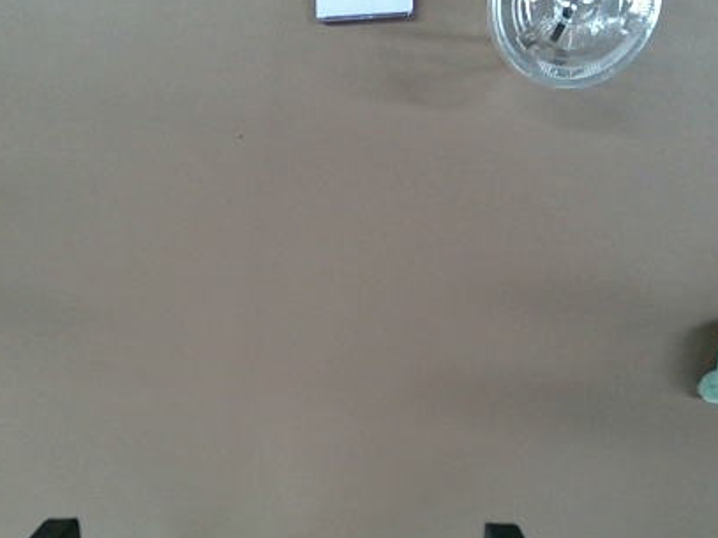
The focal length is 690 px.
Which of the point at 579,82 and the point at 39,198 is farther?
the point at 39,198

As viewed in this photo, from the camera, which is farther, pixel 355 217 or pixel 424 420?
pixel 424 420

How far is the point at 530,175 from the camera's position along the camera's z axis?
579 millimetres

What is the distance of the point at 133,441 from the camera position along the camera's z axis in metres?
0.658

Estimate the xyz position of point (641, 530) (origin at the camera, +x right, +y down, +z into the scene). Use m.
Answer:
(0.278, 0.257, 0.670)

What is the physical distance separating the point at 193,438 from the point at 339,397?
0.151 meters

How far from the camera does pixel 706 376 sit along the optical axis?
24.20 inches

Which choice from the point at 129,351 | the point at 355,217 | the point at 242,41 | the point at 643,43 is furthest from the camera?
the point at 129,351

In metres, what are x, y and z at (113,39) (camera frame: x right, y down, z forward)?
(-0.201, -0.188, 0.557)

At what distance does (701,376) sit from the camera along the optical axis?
62.4cm

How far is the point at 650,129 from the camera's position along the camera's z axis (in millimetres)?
566

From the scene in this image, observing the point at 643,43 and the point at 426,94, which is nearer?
the point at 643,43

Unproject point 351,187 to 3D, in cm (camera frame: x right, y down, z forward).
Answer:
(-0.6, -6.9, 58.5)

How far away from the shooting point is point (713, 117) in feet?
1.844

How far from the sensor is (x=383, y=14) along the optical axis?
538 millimetres

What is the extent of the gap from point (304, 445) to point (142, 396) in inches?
6.42

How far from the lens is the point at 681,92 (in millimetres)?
558

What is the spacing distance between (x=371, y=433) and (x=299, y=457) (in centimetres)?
7.6

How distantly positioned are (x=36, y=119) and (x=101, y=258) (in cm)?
13.0

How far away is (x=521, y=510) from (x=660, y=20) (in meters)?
0.455

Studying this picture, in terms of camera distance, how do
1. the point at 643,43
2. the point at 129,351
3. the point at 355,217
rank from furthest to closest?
the point at 129,351 → the point at 355,217 → the point at 643,43

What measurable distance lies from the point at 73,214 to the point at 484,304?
14.68 inches

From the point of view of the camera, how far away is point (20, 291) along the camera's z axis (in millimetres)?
618
